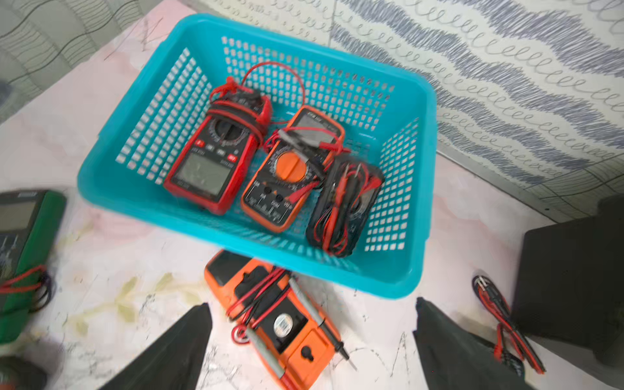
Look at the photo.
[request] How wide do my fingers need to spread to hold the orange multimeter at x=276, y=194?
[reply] 7.9 centimetres
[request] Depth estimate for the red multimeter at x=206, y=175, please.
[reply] 27.9 centimetres
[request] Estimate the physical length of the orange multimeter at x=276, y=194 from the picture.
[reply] 17.3 centimetres
